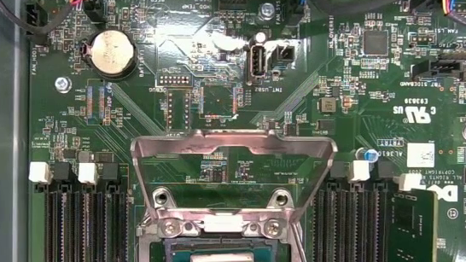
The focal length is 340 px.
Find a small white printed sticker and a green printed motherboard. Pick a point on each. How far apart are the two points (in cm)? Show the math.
Small white printed sticker: at (420, 156), depth ≈ 16.0 cm
Green printed motherboard: at (186, 58), depth ≈ 15.9 cm
Difference across the image ≈ 12.1 cm
Depth difference = 16.0 − 15.9 = 0.1 cm
Distance = √(difference across the image² + depth difference²) = √(12.1² + 0.1²) = 12.1 cm
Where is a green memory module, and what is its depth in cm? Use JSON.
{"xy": [413, 255], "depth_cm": 13.7}
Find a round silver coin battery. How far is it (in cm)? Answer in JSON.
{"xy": [109, 51], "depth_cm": 15.3}
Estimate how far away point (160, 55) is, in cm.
15.9
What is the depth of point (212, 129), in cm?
15.9
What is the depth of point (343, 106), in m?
0.160
